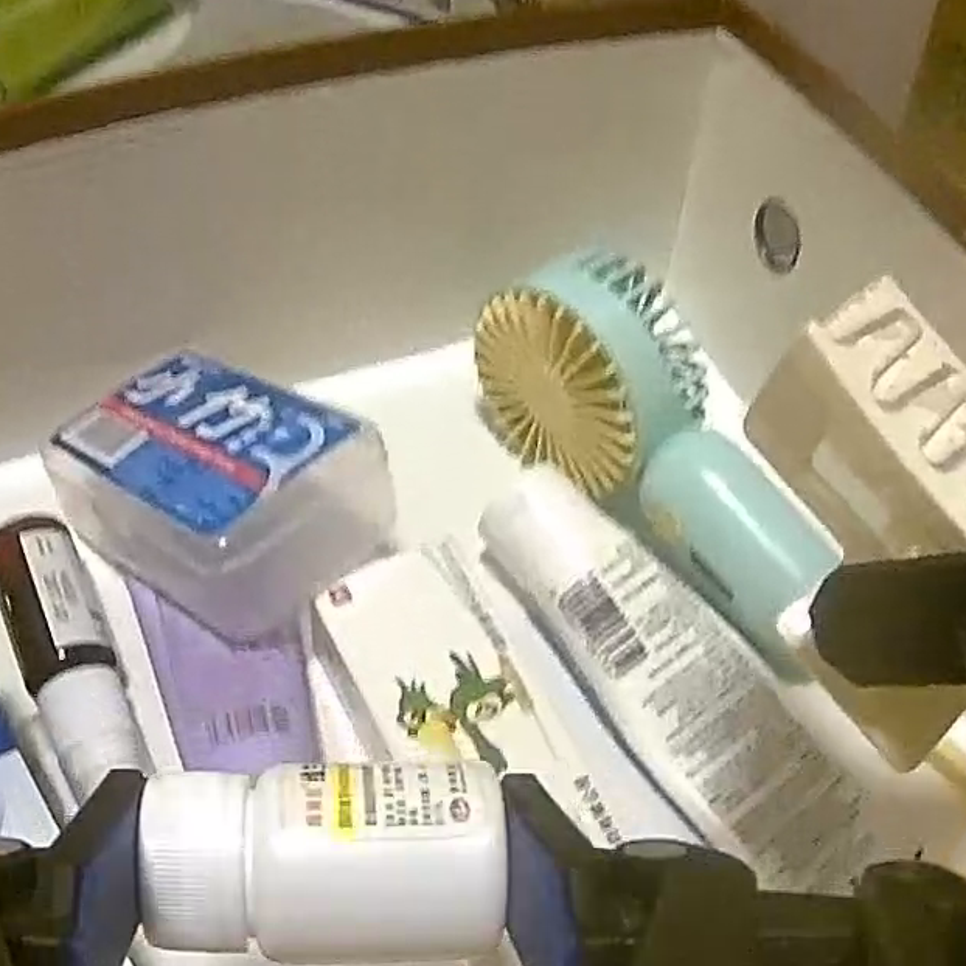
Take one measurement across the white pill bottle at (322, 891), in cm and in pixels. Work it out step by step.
True size ≈ 2.4 cm
Edges: (319, 766), (325, 962)
Apparent size = sqrt((325 - 319)^2 + (962 - 766)^2) = 196 px
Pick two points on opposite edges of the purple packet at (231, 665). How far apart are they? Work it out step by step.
True size ≈ 3.5 cm
Edges: (159, 688), (301, 644)
Apparent size = sqrt((301 - 159)^2 + (688 - 644)^2) = 149 px
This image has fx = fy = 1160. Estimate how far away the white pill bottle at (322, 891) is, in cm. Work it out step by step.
Depth = focal length * true size / apparent size = 1160 * 2.4 / 196 = 14.2 cm
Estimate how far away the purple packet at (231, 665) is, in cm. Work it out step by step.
Depth = focal length * true size / apparent size = 1160 * 3.5 / 149 = 27.2 cm
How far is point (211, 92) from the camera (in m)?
0.266
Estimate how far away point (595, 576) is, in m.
0.282
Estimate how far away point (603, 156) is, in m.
0.321
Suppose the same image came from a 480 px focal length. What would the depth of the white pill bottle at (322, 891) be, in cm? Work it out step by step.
Depth = focal length * true size / apparent size = 480 * 2.4 / 196 = 5.9 cm
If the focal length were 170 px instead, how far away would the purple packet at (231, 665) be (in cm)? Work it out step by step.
Depth = focal length * true size / apparent size = 170 * 3.5 / 149 = 4.0 cm
